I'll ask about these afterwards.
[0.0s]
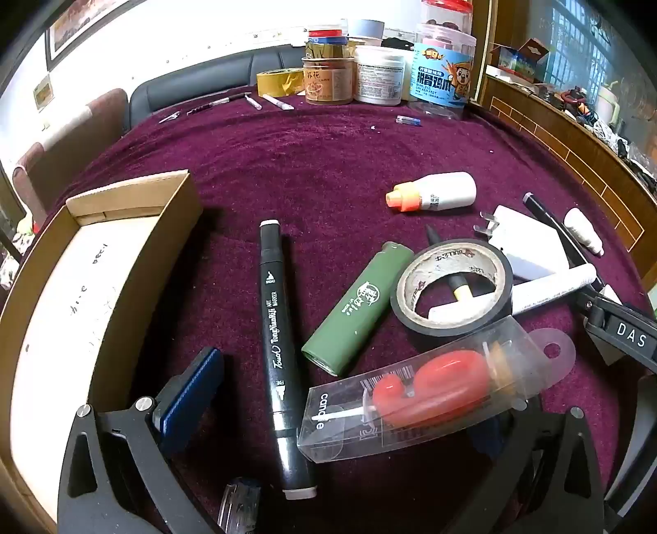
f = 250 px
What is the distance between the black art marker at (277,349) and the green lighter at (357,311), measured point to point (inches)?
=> It's about 1.6 inches.
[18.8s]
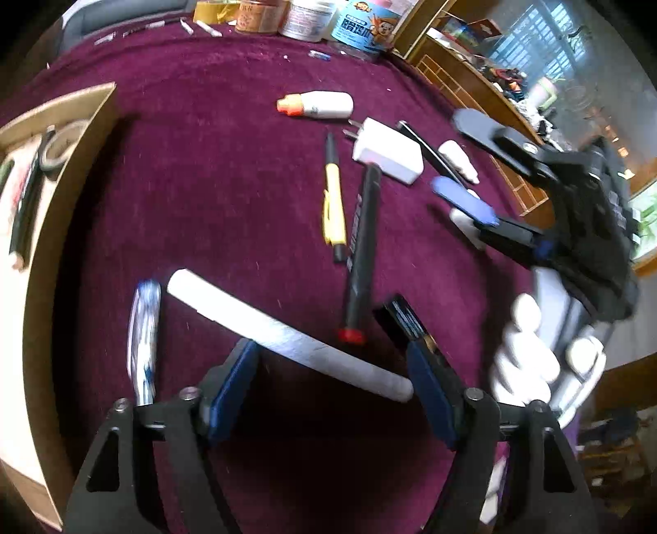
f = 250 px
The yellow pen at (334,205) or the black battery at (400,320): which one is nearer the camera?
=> Should be the black battery.
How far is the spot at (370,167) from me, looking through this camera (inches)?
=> Close to 7.7 inches.
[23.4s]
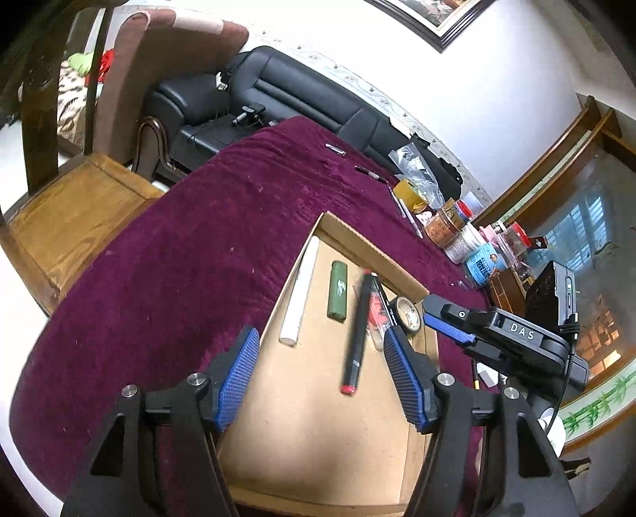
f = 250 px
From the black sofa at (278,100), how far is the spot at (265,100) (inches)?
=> It comes to 3.2 inches.
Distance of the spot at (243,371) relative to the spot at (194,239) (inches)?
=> I'd say 6.1 inches.
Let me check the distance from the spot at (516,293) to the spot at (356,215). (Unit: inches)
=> ~48.0 inches
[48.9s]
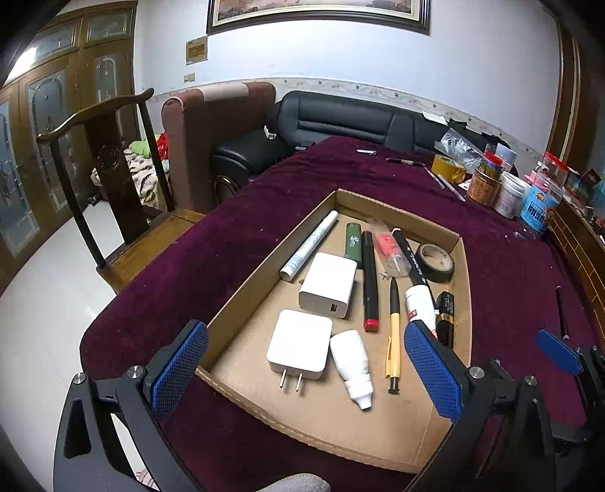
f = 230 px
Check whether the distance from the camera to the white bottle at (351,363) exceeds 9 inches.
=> no
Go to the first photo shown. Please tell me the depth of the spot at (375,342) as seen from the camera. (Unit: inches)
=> About 4.6 inches from the camera.
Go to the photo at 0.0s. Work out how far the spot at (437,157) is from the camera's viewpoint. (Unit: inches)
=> Its depth is about 9.0 inches.
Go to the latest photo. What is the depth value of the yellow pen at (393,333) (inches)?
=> Close to 7.7 inches.
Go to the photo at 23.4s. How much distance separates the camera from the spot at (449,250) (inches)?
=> It's 23.8 inches away.
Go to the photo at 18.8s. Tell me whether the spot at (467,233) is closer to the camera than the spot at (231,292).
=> no
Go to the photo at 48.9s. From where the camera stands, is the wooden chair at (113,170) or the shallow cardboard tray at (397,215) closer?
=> The shallow cardboard tray, it seems.
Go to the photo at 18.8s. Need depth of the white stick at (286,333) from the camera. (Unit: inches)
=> About 4.8 inches from the camera.
